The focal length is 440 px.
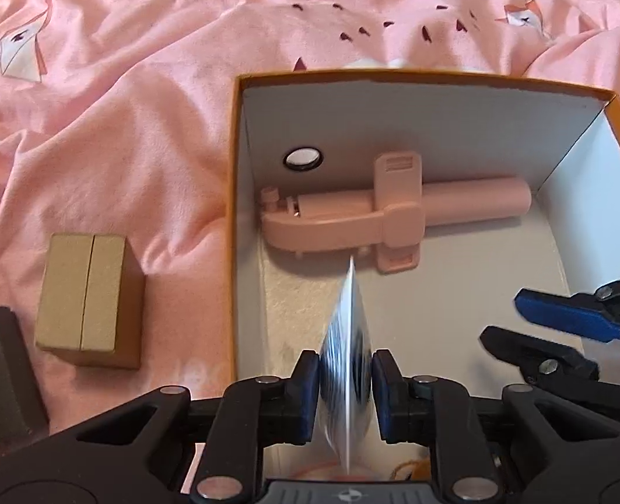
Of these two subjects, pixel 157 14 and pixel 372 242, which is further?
pixel 157 14

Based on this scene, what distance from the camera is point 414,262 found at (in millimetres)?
268

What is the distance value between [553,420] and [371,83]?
0.550ft

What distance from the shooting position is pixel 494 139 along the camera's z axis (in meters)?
0.24

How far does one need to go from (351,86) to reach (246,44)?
0.426 ft

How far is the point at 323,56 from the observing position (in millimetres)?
286

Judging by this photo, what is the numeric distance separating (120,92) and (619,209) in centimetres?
32.3

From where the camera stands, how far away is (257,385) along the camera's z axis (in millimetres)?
100

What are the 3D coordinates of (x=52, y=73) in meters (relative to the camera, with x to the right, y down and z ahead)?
(-0.220, -0.148, 0.297)

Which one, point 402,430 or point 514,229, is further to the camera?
point 514,229

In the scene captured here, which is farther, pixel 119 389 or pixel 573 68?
pixel 573 68

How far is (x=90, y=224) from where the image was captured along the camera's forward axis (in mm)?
242

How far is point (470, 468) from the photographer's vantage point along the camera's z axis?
2.43 inches

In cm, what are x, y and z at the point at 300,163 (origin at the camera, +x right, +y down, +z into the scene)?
(-0.6, -5.2, 25.4)

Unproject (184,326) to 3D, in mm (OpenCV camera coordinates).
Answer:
(-71, 42, 236)

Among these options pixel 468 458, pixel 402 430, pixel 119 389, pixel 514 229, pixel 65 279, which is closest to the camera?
pixel 468 458

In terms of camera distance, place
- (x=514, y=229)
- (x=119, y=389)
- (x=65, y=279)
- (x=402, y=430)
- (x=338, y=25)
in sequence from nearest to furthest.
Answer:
(x=402, y=430)
(x=65, y=279)
(x=119, y=389)
(x=514, y=229)
(x=338, y=25)

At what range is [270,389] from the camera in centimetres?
10.2

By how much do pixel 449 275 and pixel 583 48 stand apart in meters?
0.27

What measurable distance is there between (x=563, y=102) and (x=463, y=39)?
0.14 m

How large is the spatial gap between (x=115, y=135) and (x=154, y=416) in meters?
0.22

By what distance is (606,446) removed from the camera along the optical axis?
0.06 metres

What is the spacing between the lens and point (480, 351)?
0.820ft
